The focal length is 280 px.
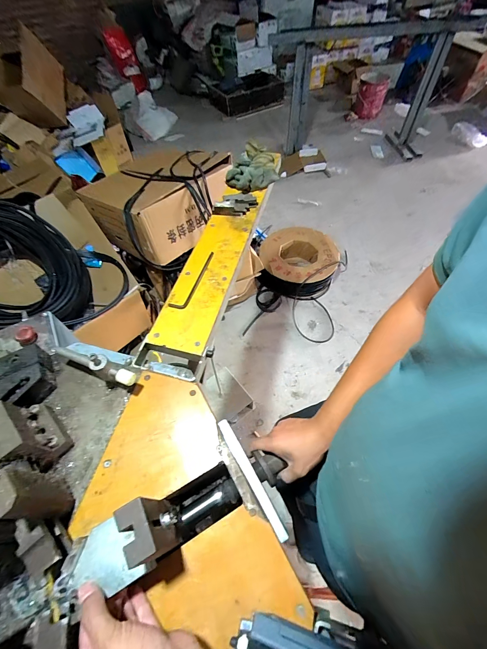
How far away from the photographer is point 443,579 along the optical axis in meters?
0.173

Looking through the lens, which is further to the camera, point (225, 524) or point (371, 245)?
point (371, 245)

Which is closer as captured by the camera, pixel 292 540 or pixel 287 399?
pixel 292 540

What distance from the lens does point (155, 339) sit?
21.91 inches

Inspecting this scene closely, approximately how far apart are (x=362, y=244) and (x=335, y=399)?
1741mm

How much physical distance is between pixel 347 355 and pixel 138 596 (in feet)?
4.445

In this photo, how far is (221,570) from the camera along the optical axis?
366 millimetres

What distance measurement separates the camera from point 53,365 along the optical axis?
1.773ft

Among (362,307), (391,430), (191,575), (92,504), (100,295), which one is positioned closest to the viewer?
(391,430)

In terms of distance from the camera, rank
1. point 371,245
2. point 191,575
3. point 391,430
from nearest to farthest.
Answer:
point 391,430, point 191,575, point 371,245

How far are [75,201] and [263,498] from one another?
5.443ft

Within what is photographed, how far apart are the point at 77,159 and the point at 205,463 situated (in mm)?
2754

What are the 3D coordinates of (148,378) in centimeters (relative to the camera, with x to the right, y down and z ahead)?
(-17.3, 9.8, 51.5)

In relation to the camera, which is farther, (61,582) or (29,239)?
(29,239)

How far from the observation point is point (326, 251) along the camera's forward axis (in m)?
1.759

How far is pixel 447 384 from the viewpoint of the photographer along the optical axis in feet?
0.663

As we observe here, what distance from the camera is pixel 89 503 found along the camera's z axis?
16.08 inches

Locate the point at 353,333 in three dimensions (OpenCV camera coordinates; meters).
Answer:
(0.613, 0.051, 1.577)

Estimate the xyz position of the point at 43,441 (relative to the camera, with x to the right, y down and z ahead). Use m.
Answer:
(-0.296, 0.173, 0.419)

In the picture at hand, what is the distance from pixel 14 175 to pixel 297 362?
2.029 metres

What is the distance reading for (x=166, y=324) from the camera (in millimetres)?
580

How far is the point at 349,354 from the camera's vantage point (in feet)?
4.953

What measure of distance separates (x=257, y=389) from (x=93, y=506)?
1.076 meters
